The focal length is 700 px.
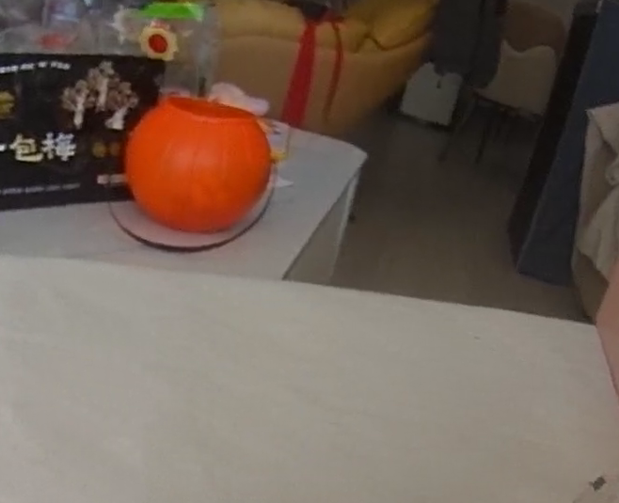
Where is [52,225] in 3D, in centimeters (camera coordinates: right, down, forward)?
(-26.0, -3.3, 68.7)

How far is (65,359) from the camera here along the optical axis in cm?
26.7

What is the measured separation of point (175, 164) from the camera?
0.688 meters

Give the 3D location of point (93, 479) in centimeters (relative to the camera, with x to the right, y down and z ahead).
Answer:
(-6.9, 7.1, 20.8)

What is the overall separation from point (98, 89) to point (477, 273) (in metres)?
1.523

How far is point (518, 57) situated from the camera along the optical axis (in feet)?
9.989

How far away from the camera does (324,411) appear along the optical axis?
27.1 cm

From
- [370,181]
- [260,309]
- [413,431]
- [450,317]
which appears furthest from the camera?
[370,181]

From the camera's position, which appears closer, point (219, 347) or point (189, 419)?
point (189, 419)

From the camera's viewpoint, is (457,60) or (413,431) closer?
(413,431)

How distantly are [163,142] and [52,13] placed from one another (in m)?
0.241

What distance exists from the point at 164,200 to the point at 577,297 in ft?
5.437

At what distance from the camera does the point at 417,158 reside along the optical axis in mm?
3327

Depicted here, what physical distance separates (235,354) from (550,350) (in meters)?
0.182

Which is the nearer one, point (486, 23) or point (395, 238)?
point (486, 23)

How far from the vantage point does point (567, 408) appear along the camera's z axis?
317 millimetres

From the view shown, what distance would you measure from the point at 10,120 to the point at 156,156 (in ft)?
0.537

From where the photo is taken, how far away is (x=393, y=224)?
230.3 cm

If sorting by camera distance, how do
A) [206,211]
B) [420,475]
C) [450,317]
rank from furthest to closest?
[206,211]
[450,317]
[420,475]

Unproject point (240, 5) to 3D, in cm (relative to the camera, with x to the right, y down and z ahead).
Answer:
(-18.6, -69.2, 187.8)

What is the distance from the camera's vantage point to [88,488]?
204 millimetres

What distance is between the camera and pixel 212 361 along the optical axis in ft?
0.947

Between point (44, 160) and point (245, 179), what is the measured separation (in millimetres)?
219
